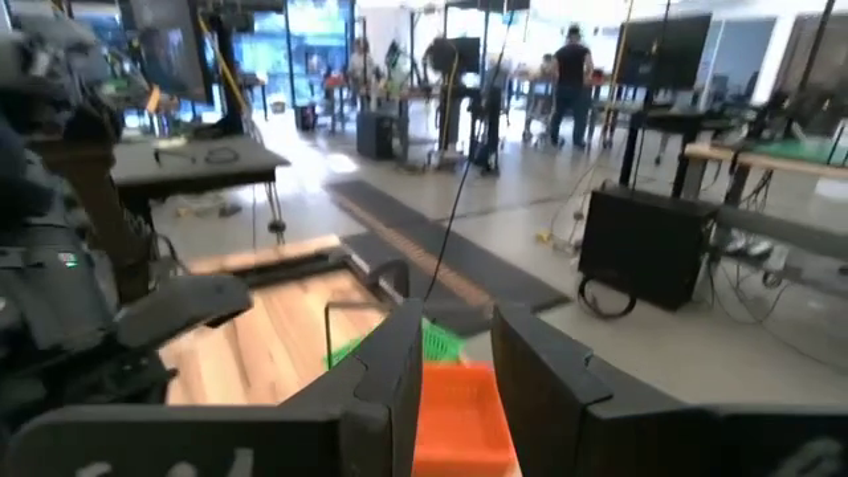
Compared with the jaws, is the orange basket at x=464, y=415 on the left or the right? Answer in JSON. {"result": "right"}
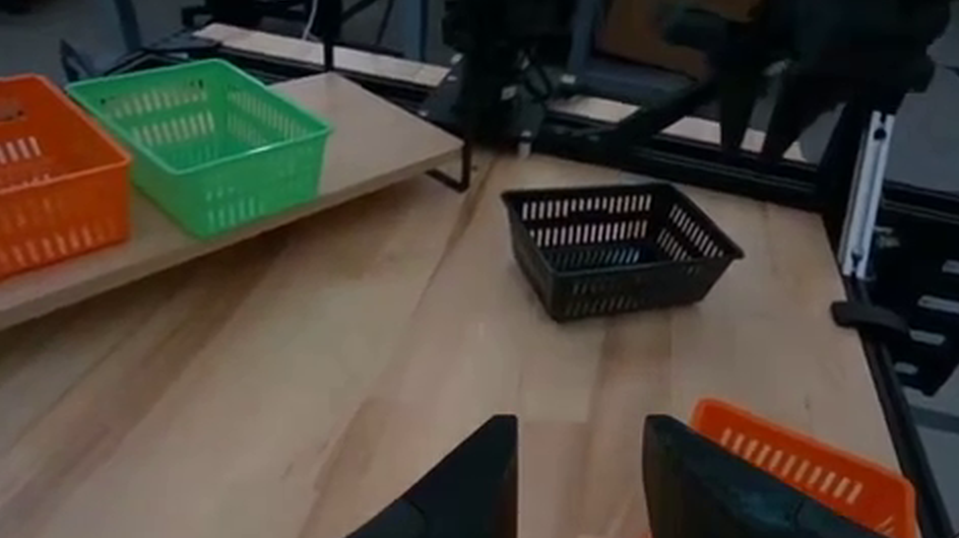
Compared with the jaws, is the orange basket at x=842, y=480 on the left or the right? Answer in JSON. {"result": "right"}
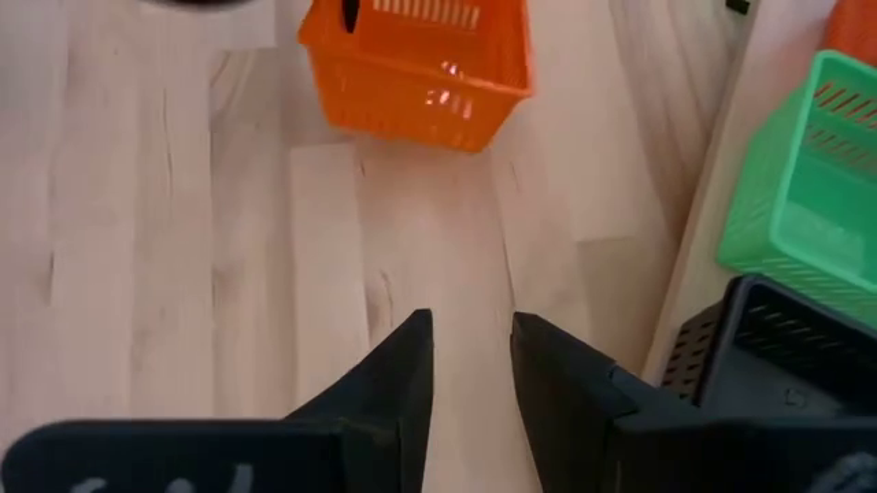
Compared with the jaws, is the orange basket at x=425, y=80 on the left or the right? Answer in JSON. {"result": "left"}
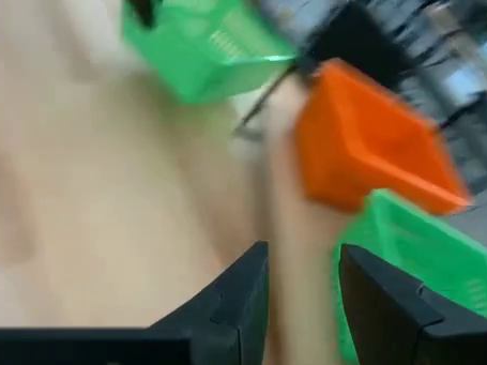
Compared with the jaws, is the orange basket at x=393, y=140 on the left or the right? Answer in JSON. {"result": "right"}
